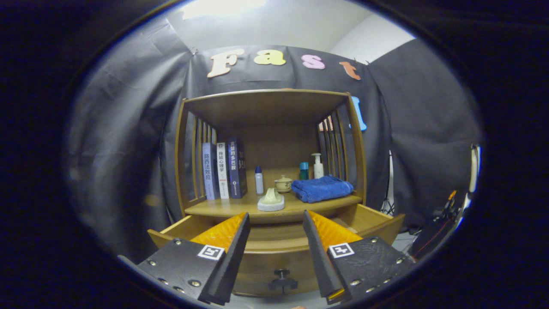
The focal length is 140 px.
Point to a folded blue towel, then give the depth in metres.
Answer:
(322, 189), 0.406 metres

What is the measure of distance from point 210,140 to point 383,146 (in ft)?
3.906

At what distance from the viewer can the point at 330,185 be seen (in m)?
0.423

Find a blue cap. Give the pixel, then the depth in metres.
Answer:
(258, 169), 0.613 metres

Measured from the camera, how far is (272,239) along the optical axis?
366 millimetres

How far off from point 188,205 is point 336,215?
0.532m

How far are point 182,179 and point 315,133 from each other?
67.4cm

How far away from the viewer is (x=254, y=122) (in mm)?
645

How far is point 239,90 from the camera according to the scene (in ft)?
2.452

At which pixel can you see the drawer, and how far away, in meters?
[369,221], 0.285 meters

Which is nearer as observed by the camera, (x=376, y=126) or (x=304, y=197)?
(x=304, y=197)

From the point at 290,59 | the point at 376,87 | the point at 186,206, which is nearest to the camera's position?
the point at 186,206

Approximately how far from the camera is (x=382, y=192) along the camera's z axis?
36.34 inches

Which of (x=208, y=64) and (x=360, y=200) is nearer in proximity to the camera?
(x=360, y=200)

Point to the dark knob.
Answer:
(282, 279)

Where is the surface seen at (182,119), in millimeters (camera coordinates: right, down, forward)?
(-299, -146, 352)

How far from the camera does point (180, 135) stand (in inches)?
13.48

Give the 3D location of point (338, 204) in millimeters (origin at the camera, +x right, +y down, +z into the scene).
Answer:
(176, 145, 362)

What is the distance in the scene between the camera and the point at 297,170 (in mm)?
719

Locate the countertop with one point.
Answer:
[240,210]

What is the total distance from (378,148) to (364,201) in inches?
29.31

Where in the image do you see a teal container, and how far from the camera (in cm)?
(303, 170), 63.1 cm

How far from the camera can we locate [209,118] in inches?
20.36
